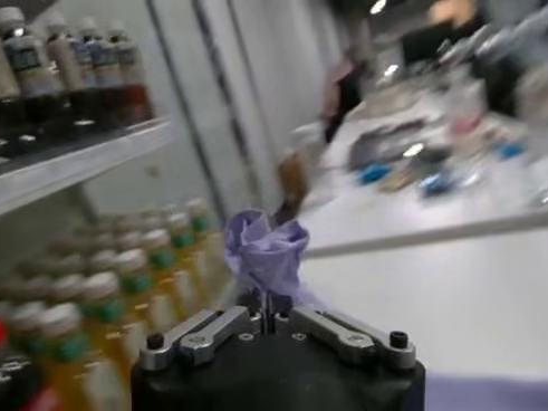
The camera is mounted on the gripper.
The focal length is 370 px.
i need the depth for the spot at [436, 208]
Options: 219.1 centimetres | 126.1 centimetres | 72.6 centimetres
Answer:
72.6 centimetres
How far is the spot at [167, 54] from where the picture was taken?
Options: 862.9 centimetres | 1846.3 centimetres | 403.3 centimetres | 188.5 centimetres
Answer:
188.5 centimetres
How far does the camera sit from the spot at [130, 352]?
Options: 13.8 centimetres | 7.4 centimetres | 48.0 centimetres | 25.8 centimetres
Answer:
48.0 centimetres
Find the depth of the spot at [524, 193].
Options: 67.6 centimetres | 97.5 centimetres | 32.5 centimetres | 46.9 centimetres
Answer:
67.6 centimetres
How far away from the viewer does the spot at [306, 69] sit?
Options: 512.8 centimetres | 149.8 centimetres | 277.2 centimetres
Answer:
512.8 centimetres
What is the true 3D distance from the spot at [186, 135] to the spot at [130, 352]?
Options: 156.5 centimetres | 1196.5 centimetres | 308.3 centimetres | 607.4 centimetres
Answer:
156.5 centimetres
